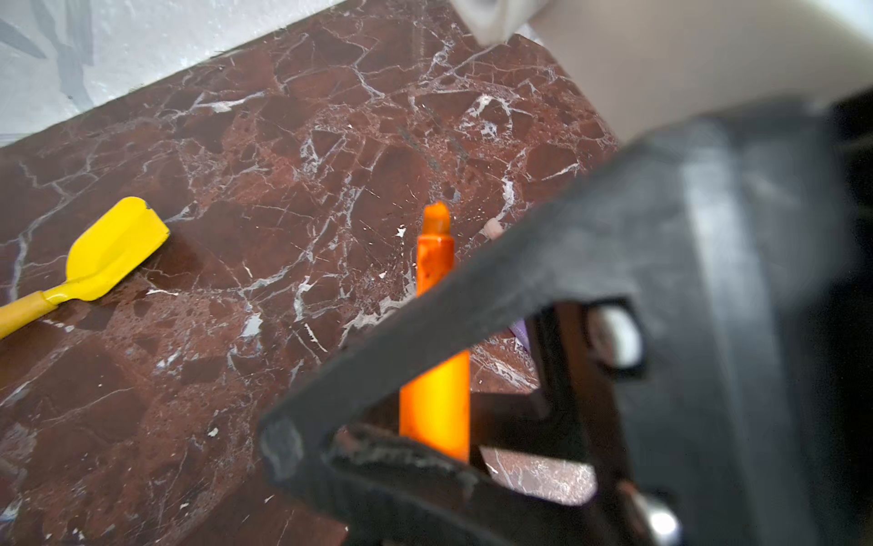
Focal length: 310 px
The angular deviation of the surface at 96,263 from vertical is 79°.
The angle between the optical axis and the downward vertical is 29°.
